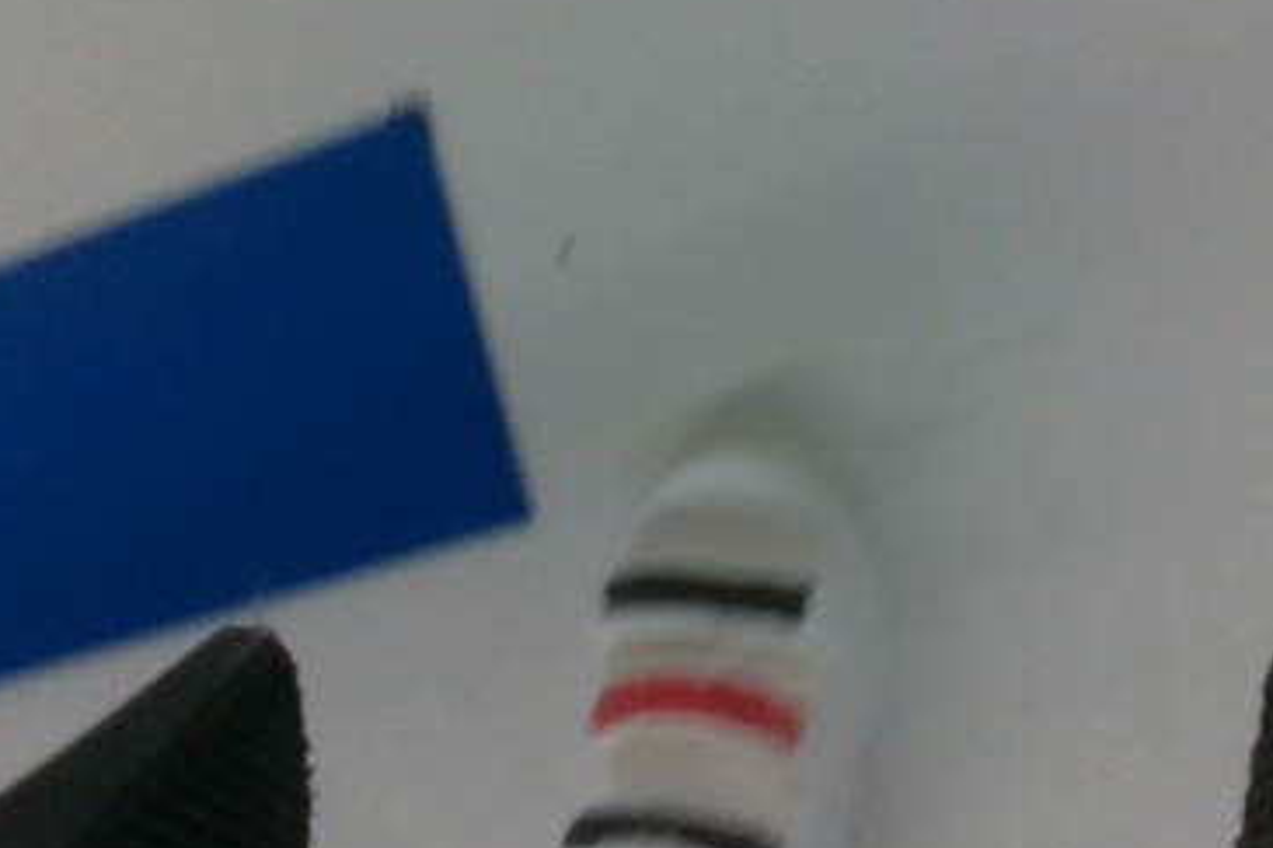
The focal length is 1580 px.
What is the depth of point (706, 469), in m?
0.31
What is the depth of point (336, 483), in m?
0.35
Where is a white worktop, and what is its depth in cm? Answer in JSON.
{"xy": [1246, 113], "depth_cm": 29.4}
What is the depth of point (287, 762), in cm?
11.4
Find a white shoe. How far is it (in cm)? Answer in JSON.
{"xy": [723, 692], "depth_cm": 27.5}
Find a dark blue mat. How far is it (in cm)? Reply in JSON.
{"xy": [130, 410], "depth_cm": 37.4}
